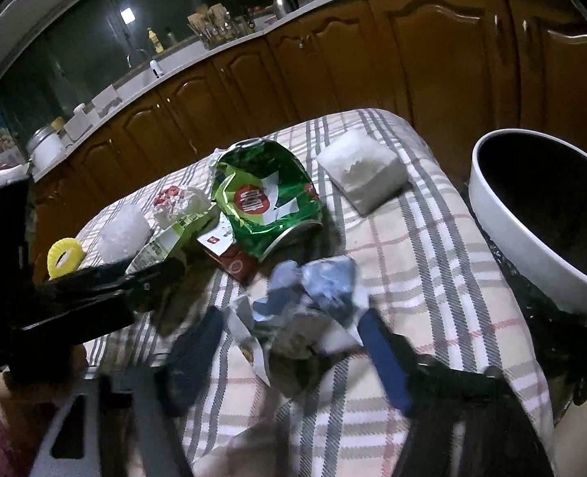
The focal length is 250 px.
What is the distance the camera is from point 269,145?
0.172 meters

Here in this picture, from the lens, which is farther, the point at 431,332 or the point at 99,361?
the point at 99,361

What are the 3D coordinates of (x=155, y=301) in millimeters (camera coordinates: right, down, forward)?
(-115, 52, 184)

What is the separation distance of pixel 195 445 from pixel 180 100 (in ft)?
4.705

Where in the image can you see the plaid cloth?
(428,250)

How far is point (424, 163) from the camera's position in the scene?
177 millimetres

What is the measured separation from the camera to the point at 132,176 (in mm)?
1196

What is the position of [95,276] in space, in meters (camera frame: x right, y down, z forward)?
(-0.127, 0.024, 0.124)

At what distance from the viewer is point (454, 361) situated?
0.087 metres

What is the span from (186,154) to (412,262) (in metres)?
1.412

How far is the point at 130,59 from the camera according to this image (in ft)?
3.767

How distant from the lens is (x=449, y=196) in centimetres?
14.5

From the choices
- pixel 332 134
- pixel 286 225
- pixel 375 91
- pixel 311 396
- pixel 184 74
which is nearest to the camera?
pixel 311 396

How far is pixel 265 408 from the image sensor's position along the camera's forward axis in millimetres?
107

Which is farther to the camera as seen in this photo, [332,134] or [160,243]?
[332,134]

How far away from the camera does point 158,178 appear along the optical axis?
1.271m

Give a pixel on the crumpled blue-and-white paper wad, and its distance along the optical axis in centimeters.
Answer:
[309,303], 10.5 centimeters

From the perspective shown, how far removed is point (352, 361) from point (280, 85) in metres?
1.520

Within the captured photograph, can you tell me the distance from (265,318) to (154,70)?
1.839m
